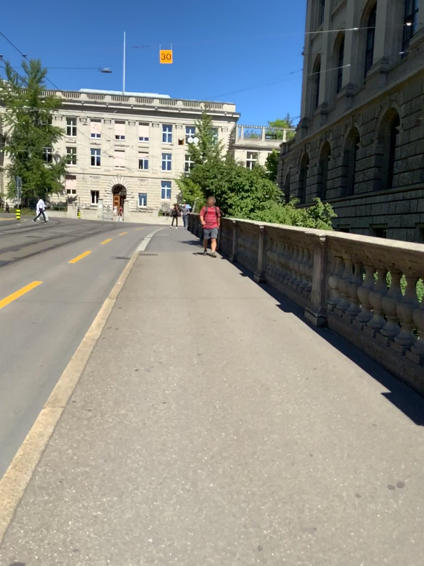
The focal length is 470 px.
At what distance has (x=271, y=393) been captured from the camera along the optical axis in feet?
11.3

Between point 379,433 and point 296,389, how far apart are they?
789 millimetres

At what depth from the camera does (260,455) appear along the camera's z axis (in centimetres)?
261

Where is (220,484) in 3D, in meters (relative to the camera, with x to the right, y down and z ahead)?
(0.04, 1.01, 2.34)

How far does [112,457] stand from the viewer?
255 cm

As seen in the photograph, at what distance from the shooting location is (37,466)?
2.46 m

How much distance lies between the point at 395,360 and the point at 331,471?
1.63 m

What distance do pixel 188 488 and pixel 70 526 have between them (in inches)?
22.2

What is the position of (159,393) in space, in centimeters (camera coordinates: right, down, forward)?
(-39, 81, 338)

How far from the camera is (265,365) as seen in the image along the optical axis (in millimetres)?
4012

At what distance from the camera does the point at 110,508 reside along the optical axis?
2.13m

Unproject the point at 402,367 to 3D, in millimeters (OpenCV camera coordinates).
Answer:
(1483, 672, 3680)

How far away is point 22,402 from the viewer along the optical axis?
337cm

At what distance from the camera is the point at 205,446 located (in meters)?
2.70

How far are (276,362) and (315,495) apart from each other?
1.83 metres

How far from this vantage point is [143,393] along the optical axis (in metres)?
3.36
